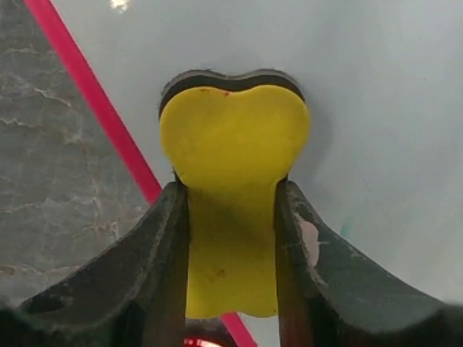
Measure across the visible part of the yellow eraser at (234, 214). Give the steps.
Physical span ~ 6.3 cm
Edge pixels: (234, 76), (234, 312)
Span in pixels = 312 - 76 = 236 px
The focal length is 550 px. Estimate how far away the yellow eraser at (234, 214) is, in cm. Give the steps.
Depth = focal length * physical span / span in pixels = 550 * 6.3 / 236 = 14.7 cm
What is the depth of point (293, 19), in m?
0.141
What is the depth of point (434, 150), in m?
0.163
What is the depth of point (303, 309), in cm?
8.1
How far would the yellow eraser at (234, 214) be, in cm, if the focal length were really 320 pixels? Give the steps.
Depth = focal length * physical span / span in pixels = 320 * 6.3 / 236 = 8.5 cm
